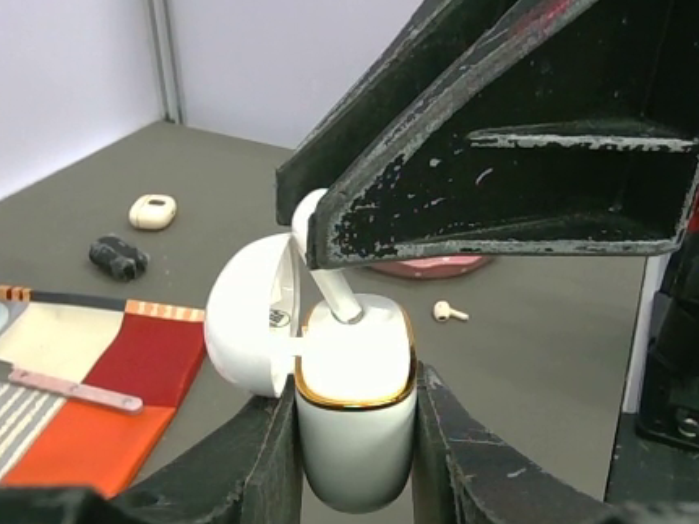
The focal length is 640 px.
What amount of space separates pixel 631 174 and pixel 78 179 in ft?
2.575

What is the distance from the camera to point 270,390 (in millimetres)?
112

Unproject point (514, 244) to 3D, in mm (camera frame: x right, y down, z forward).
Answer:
(35, -4, 133)

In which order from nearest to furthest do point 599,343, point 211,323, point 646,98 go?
point 211,323 < point 646,98 < point 599,343

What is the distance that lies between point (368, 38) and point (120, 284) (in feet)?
1.492

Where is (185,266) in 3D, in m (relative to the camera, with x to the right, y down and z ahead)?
(-0.165, 0.005, 0.641)

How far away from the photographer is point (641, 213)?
0.458ft

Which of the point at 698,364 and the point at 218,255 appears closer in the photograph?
the point at 698,364

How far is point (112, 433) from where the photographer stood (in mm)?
452

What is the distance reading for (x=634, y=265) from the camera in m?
0.664

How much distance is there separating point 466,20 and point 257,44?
828 millimetres

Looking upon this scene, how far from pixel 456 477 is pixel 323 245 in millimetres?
54

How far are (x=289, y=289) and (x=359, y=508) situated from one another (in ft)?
0.154

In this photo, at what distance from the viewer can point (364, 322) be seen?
0.415 feet

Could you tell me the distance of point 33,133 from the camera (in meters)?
0.813

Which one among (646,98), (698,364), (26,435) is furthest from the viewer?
(698,364)

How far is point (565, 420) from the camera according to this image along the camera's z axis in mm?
476

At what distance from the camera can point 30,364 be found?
1.675 feet

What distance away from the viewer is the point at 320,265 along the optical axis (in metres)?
0.123

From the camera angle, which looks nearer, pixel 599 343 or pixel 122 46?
pixel 599 343

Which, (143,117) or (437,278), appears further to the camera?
(143,117)

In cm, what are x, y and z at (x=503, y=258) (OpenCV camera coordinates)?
(16.2, -0.3, 66.7)

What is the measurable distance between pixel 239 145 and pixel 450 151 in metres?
0.815
